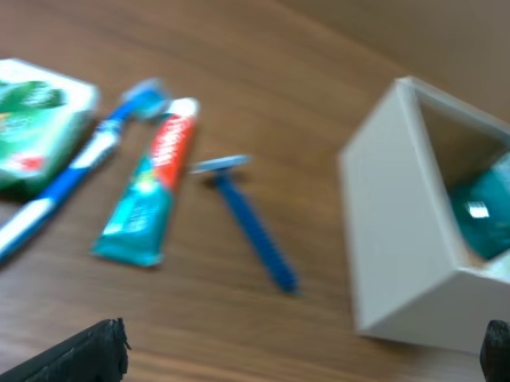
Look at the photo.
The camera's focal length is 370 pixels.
Input: Say someone nudges the toothpaste tube straight toward the middle of the picture. Would it slide right or left?
Output: right
Input: If the toothpaste tube swapped spots with whatever lies at the centre of the frame, would the toothpaste tube head right or left?
Output: right
